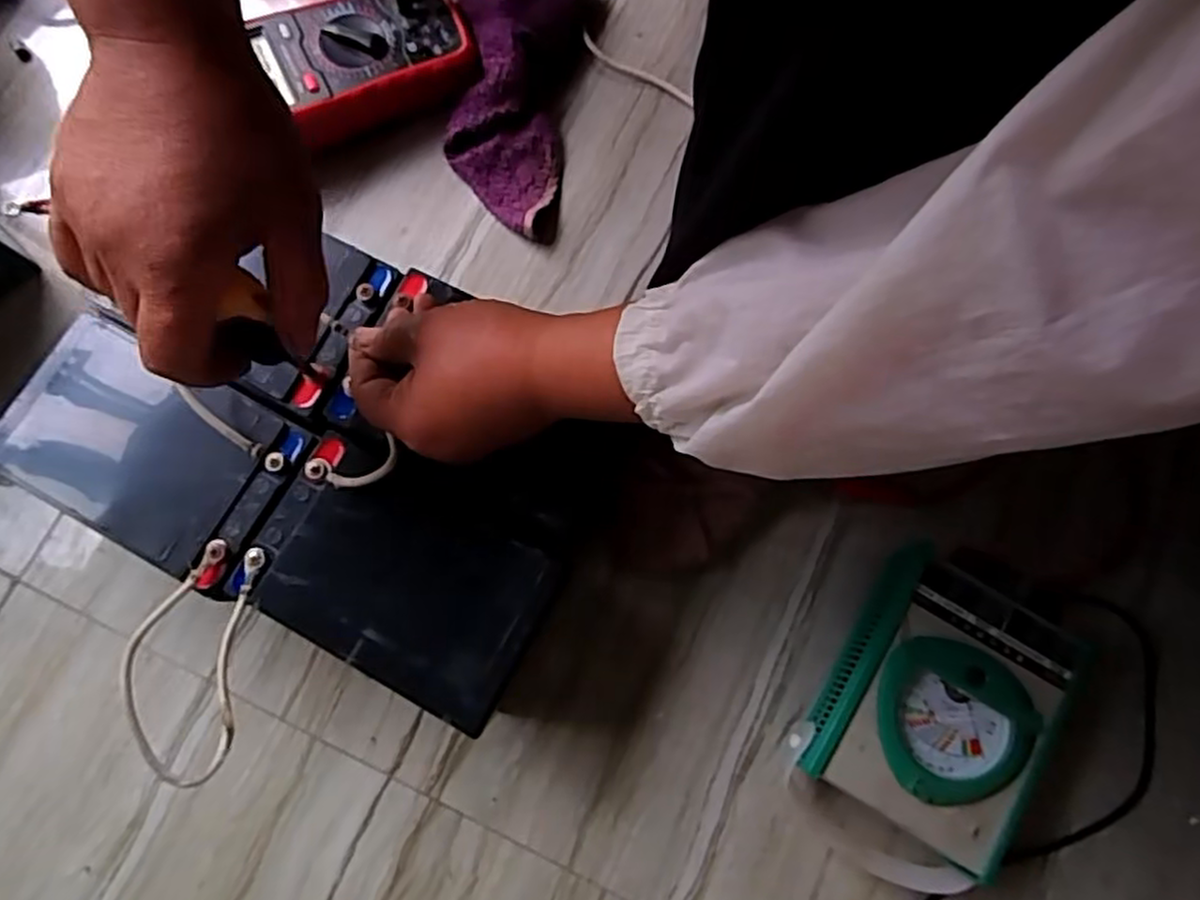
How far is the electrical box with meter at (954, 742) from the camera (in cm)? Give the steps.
Endpoints: (1016, 597), (861, 866)
Real span ≈ 18.3 cm
Span in the image = sqrt((1016 - 861)^2 + (866 - 597)^2) = 310 px
Focal length ≈ 710 px
Depth = focal length * real span / span in the image = 710 * 18.3 / 310 = 41.9 cm
